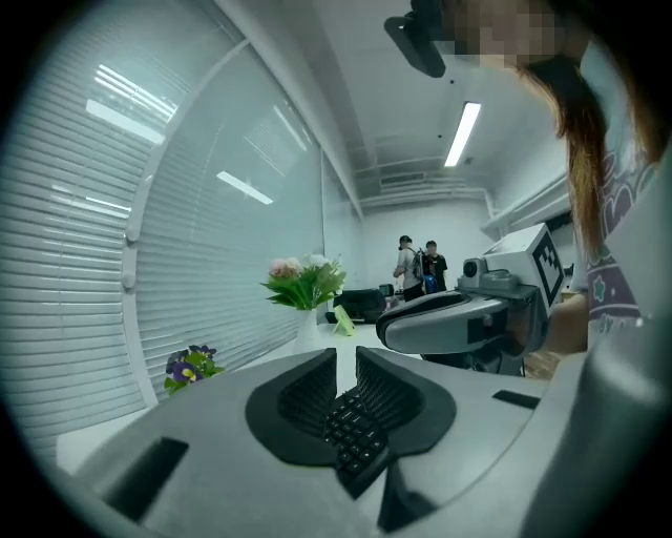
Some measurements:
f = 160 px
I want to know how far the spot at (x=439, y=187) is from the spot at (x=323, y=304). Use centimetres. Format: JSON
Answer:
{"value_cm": 359}
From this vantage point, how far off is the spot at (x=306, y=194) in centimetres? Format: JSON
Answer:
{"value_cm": 106}
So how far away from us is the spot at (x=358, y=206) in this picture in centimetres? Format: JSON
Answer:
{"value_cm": 302}
